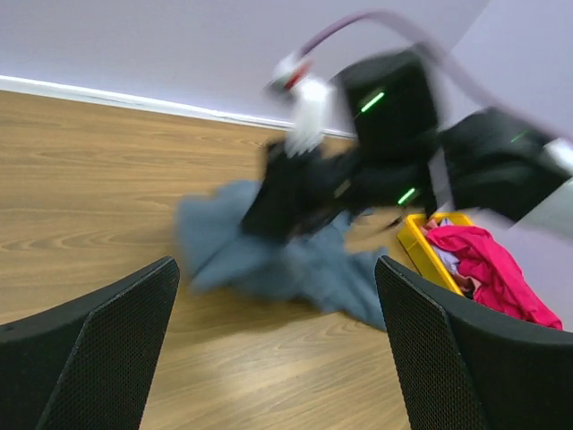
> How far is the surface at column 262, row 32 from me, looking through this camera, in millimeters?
704 mm or so.
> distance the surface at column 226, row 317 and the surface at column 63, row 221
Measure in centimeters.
It comes to 26.9 cm.
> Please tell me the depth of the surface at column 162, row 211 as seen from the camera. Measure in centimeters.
Its depth is about 57.8 cm.
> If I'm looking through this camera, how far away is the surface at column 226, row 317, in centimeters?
It's roughly 51.5 cm from the lens.
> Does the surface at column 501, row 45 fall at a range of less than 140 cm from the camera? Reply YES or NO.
YES
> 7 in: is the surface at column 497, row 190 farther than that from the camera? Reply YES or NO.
YES
